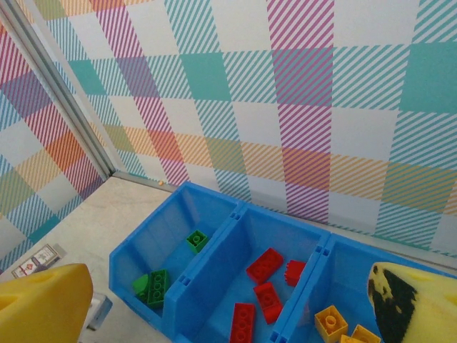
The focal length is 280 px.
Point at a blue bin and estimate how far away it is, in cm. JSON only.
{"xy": [202, 304], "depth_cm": 44.5}
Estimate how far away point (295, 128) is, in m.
0.479
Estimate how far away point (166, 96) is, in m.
0.583
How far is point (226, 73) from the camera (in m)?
0.477
